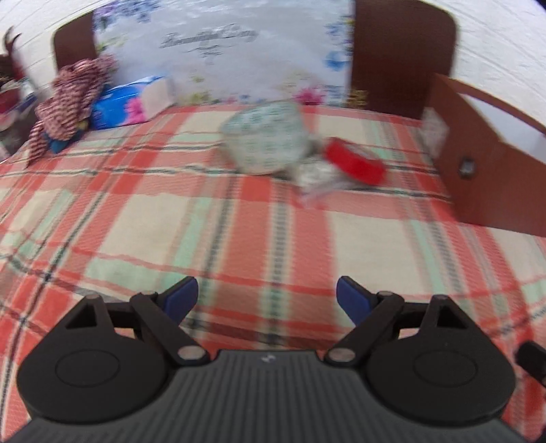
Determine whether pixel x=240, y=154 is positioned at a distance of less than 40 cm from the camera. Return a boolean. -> true
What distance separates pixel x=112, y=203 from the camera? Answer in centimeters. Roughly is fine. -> roughly 23 cm
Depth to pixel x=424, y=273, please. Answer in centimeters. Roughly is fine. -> roughly 17 cm
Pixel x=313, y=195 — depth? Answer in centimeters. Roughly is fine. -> roughly 23 cm
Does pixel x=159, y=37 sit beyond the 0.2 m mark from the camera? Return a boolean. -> true
